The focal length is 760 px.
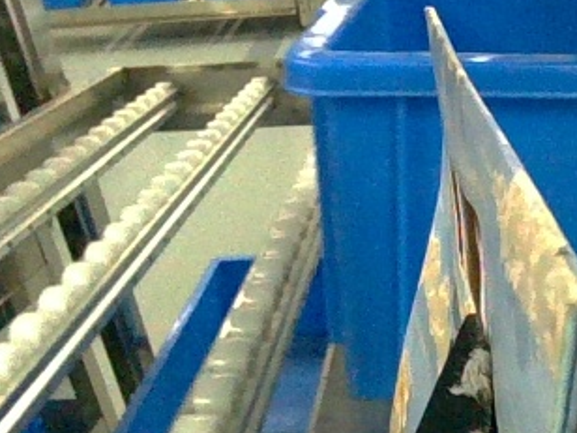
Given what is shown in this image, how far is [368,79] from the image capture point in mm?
302

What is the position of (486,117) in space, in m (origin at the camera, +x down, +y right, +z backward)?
(-0.014, 0.027, -0.101)

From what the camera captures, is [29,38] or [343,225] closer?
[343,225]

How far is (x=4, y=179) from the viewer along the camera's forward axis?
0.898 metres

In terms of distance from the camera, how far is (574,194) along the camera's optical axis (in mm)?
305

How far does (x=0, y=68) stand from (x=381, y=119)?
2.829ft

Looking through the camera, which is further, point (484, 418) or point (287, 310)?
point (287, 310)

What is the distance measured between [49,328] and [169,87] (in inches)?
25.54

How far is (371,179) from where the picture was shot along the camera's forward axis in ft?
1.077

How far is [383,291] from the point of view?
1.152 ft

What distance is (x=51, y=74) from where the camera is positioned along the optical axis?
1.049 meters

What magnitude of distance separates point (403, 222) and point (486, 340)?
24.3cm

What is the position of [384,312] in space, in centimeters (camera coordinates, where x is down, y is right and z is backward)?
(4.5, 4.6, -35.6)

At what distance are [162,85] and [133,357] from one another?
410 mm

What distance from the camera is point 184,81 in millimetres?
1177

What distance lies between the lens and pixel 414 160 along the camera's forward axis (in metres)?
0.319

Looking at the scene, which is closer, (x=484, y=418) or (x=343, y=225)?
(x=484, y=418)

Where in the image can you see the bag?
[508,270]
